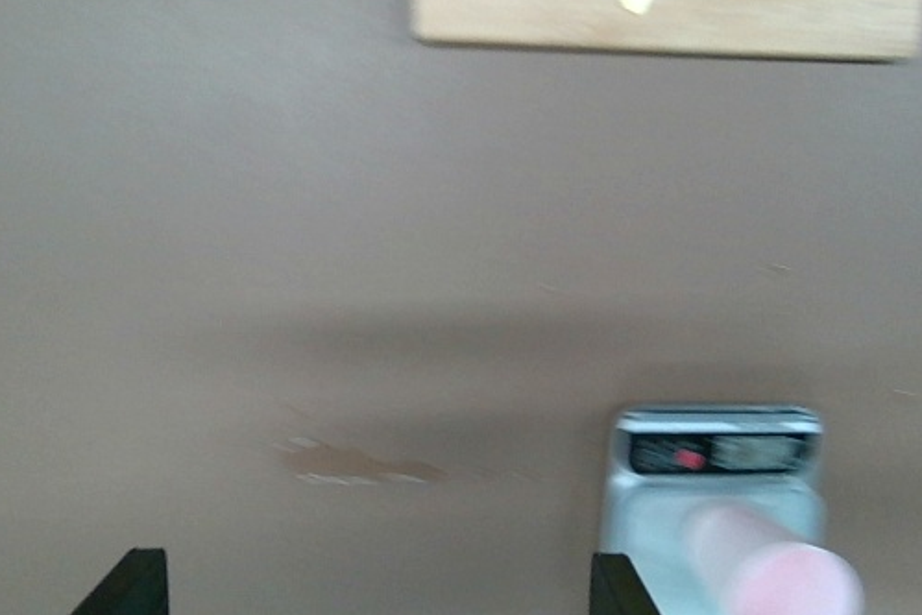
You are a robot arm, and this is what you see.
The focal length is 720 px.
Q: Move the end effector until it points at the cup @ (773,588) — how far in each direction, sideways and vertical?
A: 20.1 cm to the right; 11.8 cm down.
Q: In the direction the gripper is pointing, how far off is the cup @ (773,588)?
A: 21.9 cm.
